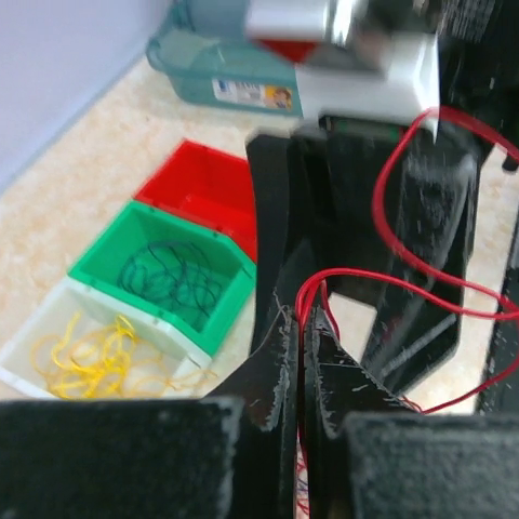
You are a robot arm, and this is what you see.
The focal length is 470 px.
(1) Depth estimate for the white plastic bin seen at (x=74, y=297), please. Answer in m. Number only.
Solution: 0.513
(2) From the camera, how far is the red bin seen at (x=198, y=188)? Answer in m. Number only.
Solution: 0.671
